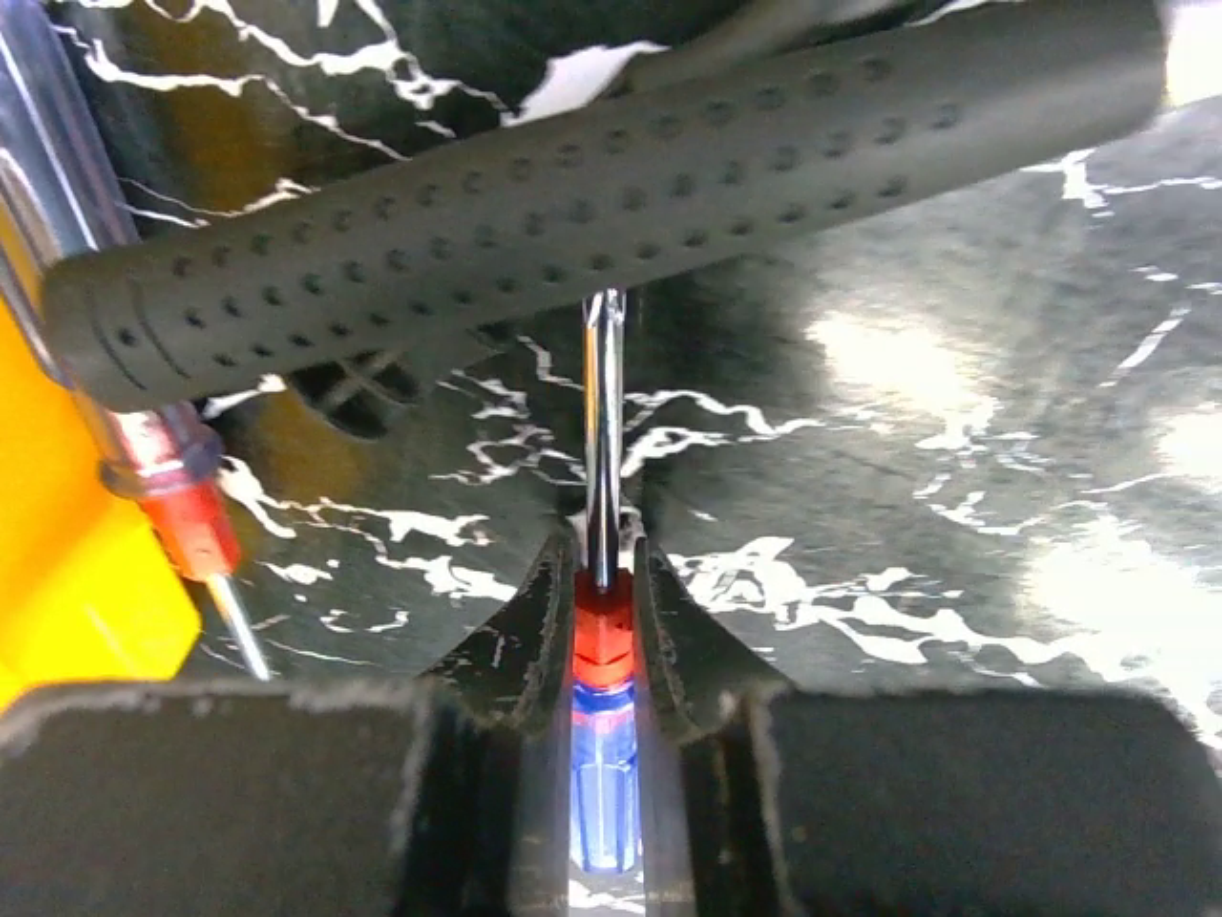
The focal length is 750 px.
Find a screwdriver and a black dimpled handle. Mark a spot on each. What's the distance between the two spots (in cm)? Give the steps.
Screwdriver: at (62, 209), depth ~ 10.8 cm
Black dimpled handle: at (625, 191), depth ~ 7.7 cm
Offset across the image ~ 8.3 cm
Depth offset = 10.8 - 7.7 = 3.1 cm
Distance = sqrt(offset across the image**2 + depth offset**2) = sqrt(8.3**2 + 3.1**2) = 8.9 cm
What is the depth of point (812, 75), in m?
0.073
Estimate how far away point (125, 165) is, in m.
0.115
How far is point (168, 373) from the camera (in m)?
0.092
